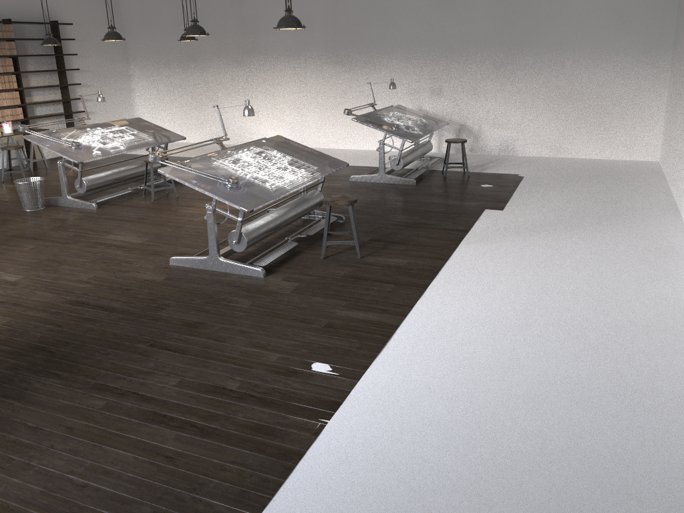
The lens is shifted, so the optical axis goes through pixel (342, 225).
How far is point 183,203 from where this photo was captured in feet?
24.7

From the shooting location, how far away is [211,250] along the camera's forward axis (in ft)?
16.8

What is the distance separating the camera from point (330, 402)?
3.18 metres

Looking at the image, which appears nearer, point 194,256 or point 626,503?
point 626,503

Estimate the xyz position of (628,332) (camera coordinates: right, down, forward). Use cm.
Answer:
(186, 70, 385)

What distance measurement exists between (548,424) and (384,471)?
89cm

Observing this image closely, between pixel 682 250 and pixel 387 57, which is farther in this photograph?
pixel 387 57

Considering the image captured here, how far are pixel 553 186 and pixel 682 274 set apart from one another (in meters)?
3.22

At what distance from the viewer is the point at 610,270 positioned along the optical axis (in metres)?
4.90

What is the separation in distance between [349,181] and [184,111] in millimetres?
5613

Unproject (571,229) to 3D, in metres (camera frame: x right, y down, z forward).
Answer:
(2.33, 0.04, 6.01)

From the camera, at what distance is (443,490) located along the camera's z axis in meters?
2.53

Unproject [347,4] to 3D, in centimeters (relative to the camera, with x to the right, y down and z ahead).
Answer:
(10, -394, 1052)

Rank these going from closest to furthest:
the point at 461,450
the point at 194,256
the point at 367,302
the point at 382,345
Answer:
the point at 461,450 → the point at 382,345 → the point at 367,302 → the point at 194,256

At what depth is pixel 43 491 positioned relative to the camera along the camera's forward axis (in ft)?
8.50

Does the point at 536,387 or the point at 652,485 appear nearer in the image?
the point at 652,485

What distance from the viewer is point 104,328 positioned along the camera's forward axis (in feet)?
13.5

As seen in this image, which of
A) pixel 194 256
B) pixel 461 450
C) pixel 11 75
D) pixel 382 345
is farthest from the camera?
pixel 11 75

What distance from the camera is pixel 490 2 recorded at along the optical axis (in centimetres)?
958

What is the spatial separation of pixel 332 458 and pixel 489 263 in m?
2.84

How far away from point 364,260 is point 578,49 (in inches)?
241

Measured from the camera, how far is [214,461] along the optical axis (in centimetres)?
275

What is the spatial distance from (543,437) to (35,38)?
1077 cm
